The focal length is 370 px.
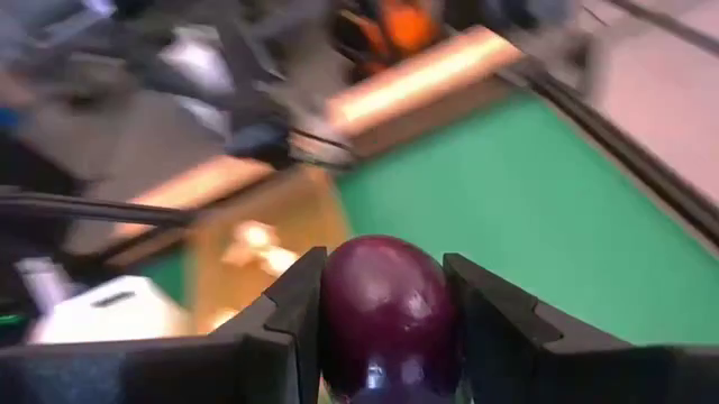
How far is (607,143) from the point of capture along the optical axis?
1.233 feet

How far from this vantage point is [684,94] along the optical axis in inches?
52.16

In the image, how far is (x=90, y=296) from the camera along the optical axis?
0.46 m

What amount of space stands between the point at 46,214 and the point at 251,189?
0.844ft

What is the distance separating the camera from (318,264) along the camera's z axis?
95 millimetres

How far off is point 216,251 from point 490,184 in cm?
36.3

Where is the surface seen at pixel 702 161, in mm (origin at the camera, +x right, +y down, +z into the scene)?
(1110, -139, 1175)

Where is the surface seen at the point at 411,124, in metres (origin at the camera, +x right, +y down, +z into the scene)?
(0.070, -0.110, 0.505)

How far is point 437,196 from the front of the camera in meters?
0.43

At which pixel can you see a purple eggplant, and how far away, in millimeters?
(383, 309), 83 millimeters

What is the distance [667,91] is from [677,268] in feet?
4.81

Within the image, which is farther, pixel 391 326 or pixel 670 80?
pixel 670 80

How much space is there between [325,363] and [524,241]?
1.054 feet

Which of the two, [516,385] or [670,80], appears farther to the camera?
[670,80]

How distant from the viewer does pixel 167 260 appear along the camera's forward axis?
0.54m

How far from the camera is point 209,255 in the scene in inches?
19.05

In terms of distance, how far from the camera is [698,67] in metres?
1.37

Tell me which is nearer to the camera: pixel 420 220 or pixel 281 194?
pixel 420 220
